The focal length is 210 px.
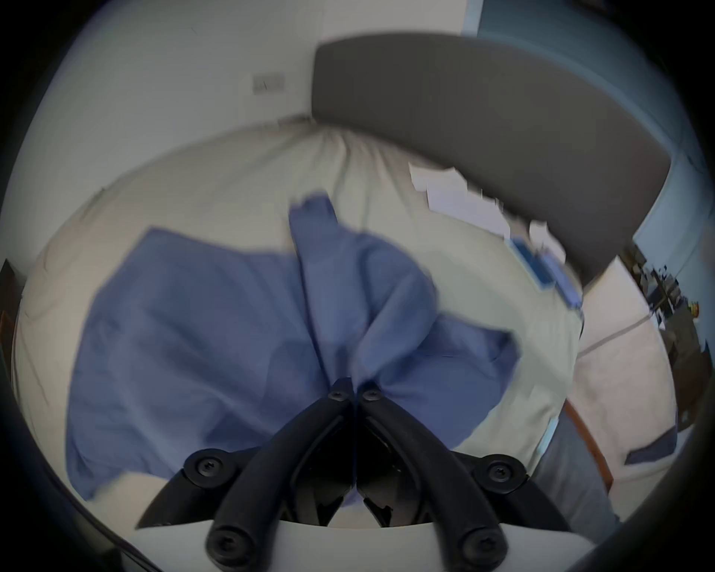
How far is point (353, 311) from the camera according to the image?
0.200 meters

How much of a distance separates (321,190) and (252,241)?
167 millimetres

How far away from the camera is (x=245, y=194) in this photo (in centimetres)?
33.4

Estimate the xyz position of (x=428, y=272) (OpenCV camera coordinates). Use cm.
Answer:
(9.2, -1.9, 26.6)

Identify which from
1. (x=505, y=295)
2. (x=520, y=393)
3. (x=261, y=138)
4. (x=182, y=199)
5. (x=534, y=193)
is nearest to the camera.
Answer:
(x=520, y=393)

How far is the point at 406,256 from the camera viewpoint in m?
0.259

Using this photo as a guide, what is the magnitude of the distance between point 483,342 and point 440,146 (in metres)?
0.620

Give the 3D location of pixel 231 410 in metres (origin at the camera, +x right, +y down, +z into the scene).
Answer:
(-0.105, 0.103, 0.137)

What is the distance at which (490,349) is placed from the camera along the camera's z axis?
196 mm

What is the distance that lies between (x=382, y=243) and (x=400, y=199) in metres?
0.156

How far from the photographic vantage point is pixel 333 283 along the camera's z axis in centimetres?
21.6

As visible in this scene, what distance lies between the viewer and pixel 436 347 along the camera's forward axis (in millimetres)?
198

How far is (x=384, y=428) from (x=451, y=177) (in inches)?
22.65

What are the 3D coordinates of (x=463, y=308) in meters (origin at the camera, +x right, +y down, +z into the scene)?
(0.129, 0.027, 0.240)

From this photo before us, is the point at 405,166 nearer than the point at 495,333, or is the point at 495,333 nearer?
the point at 495,333

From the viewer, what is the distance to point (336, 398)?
0.085 metres

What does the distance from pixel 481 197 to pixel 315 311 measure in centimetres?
48.5

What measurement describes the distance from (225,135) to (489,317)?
1.016 metres

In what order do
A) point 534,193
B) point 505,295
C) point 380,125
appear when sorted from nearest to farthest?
point 505,295, point 534,193, point 380,125

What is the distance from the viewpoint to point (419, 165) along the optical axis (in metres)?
0.498

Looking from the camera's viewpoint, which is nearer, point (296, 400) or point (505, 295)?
point (296, 400)

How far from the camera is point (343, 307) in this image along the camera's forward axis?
202 millimetres

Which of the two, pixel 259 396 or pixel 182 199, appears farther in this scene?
pixel 182 199
